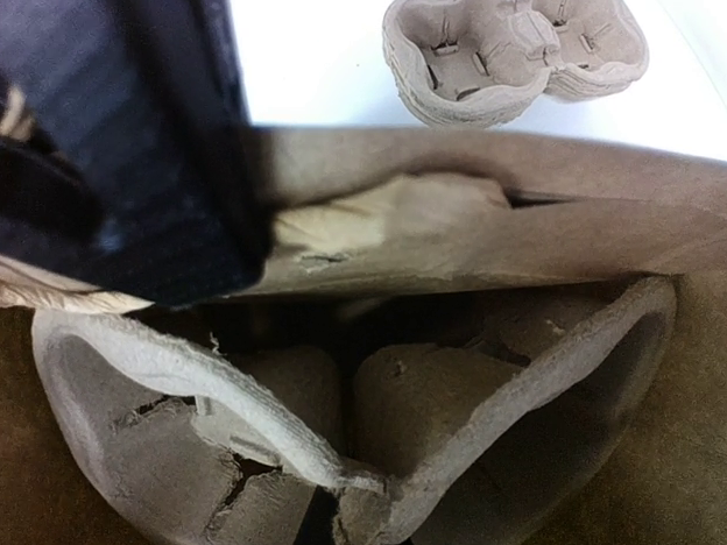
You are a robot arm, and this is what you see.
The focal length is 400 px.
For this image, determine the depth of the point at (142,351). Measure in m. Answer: The depth is 0.06 m.
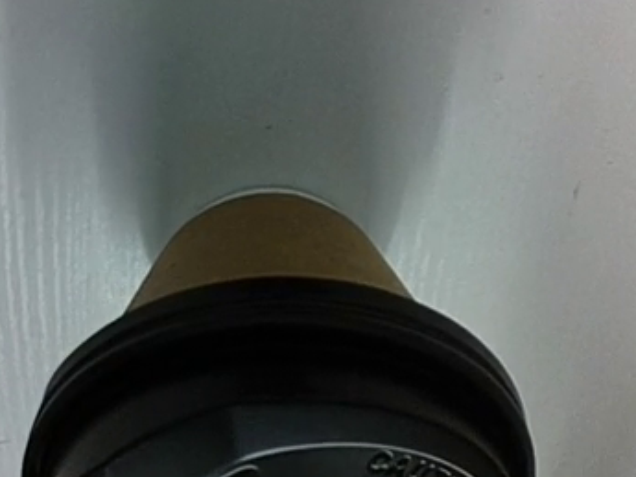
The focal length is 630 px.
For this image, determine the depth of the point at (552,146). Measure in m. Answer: The depth is 0.18 m.
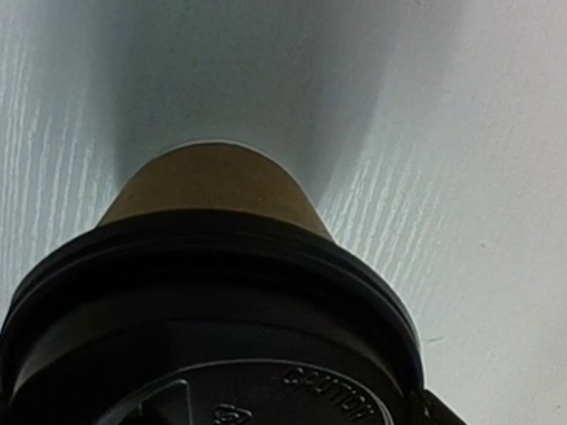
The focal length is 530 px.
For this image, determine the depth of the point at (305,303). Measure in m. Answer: The depth is 0.09 m.
